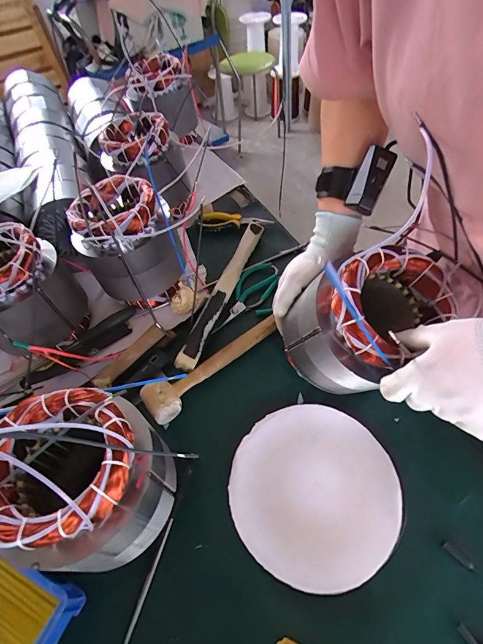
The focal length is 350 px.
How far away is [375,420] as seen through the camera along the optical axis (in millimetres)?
473

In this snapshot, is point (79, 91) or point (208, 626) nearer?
point (208, 626)

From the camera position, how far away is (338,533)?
1.252 ft

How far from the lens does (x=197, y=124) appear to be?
915mm

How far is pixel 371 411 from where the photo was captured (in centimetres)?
48.1

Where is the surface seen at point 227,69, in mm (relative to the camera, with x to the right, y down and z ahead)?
(-98, -1719, 2359)

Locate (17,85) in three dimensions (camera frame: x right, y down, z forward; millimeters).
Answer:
(-621, -655, 962)

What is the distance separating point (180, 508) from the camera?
422mm

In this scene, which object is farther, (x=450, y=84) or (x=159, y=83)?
(x=159, y=83)

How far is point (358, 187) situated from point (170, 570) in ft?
1.557

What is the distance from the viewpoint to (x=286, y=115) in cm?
231.1

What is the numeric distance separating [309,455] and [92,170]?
2.365ft

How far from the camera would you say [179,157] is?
693 mm

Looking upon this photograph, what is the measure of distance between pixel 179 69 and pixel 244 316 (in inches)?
25.56

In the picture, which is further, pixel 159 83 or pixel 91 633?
pixel 159 83

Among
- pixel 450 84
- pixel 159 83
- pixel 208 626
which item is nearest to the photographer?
pixel 450 84

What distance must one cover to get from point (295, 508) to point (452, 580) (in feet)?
0.566

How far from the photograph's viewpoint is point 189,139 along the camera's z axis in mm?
921

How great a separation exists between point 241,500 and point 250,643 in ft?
0.422

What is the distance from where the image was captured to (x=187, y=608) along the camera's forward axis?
0.369m

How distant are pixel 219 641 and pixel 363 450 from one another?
0.251 metres

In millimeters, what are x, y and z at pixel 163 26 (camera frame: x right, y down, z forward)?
(-331, -1263, 1481)

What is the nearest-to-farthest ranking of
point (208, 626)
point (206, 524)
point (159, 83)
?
point (208, 626)
point (206, 524)
point (159, 83)
